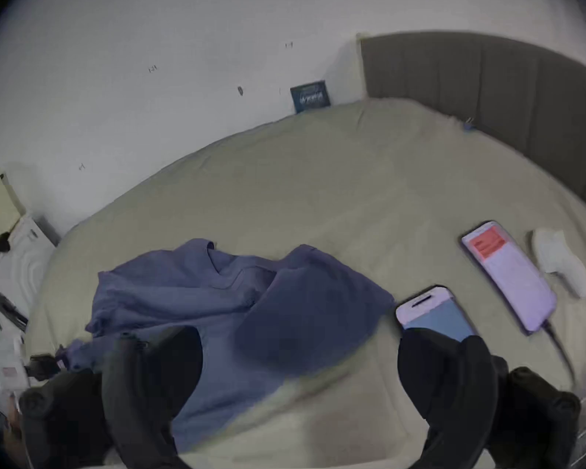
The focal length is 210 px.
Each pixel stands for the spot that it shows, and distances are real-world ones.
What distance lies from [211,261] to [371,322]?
0.758 ft

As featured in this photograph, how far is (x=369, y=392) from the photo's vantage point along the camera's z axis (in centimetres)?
14.6

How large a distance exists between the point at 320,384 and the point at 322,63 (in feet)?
3.666

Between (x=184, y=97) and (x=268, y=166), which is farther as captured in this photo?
(x=184, y=97)

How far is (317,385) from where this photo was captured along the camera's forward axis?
164mm

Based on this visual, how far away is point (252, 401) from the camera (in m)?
0.164

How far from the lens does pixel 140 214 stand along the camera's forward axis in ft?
1.714

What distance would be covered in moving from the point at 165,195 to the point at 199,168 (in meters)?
0.139

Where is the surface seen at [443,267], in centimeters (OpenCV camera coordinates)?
(17.5, 3.9, 20.2)

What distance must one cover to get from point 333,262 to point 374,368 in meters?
0.123

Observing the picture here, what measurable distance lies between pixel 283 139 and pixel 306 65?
54.6 centimetres

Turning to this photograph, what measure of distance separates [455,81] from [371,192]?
0.452 meters

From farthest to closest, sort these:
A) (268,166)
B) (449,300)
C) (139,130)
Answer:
(139,130), (268,166), (449,300)

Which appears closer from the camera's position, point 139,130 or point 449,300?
point 449,300

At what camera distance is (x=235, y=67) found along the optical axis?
0.699 meters

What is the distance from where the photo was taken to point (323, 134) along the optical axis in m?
0.513

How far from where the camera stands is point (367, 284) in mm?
210

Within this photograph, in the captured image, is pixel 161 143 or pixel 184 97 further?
pixel 161 143

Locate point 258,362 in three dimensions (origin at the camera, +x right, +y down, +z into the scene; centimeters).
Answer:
(-3.6, 12.9, 18.4)

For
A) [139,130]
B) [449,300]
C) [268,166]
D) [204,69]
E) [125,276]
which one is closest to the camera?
[449,300]

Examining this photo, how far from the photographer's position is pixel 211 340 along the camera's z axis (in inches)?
8.24

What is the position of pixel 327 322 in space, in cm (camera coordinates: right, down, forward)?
(3.4, 8.7, 19.5)

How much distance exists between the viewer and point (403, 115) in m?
0.462
